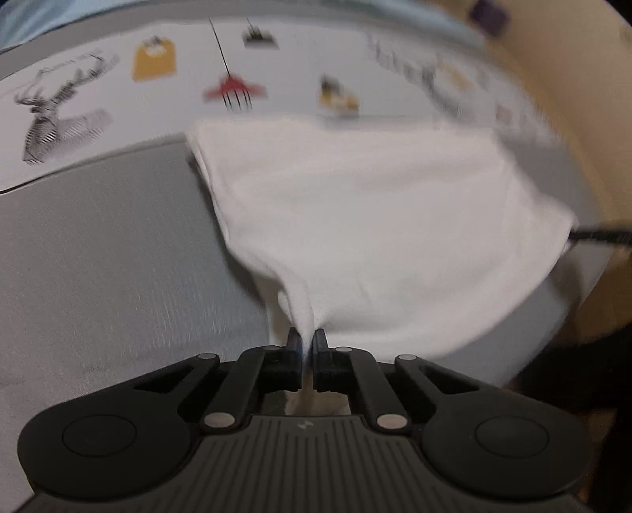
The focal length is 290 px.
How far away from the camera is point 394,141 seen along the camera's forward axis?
258 mm

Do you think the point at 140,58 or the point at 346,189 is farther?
the point at 140,58

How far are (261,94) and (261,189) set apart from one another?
184mm

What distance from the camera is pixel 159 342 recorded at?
0.619 feet

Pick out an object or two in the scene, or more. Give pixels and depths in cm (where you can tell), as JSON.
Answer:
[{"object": "dark cable", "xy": [600, 237]}, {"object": "small white garment", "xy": [375, 221], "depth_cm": 21.5}]

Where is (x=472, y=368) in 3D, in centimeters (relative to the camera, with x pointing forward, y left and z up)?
(24.6, -16.1, -10.3)

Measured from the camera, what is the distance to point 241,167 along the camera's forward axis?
19.9cm

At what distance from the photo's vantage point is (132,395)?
64mm

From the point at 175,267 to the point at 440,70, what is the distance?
63.1 cm

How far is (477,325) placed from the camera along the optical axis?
214mm

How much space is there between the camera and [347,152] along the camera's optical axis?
9.14 inches

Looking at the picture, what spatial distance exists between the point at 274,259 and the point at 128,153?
192 mm

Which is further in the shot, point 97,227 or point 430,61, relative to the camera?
point 430,61

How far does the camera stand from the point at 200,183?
0.792ft

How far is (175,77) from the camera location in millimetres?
282

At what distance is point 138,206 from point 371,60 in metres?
0.437

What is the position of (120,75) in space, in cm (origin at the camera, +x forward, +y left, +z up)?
(26.2, 24.3, 24.3)
